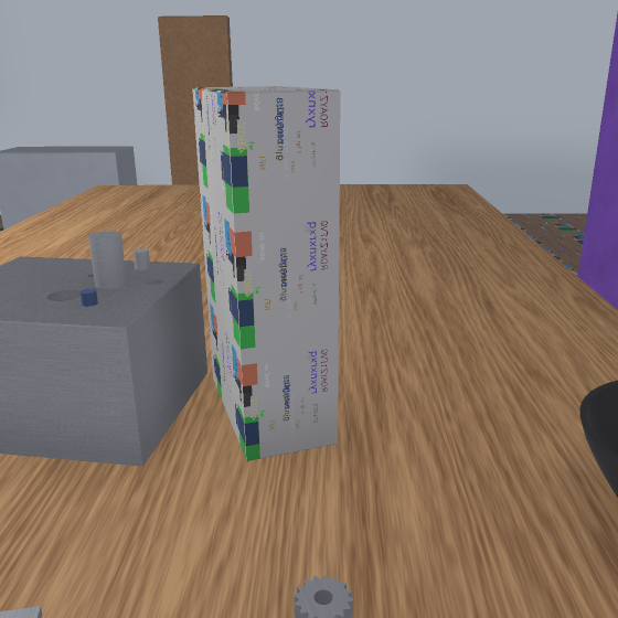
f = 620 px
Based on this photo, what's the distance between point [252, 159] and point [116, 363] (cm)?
12.0 cm
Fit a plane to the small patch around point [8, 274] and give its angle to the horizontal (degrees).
0°
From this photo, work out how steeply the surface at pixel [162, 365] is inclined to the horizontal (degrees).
90°
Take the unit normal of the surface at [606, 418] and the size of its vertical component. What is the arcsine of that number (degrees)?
28°
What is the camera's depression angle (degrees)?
21°
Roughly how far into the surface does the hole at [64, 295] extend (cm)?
0.6 cm
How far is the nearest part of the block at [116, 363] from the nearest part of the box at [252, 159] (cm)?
0.7 cm
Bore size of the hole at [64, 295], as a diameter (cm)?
1.9 cm
